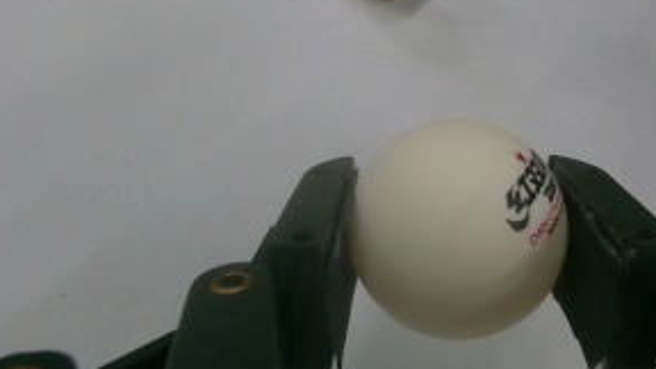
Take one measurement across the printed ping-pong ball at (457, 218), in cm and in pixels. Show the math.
Real size ~ 3.2 cm
Edge pixels: (457, 121), (457, 338)
Size in the image = 338 - 121 = 217 px
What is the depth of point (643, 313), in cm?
6.8
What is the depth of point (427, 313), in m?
0.071
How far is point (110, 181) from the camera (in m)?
0.160
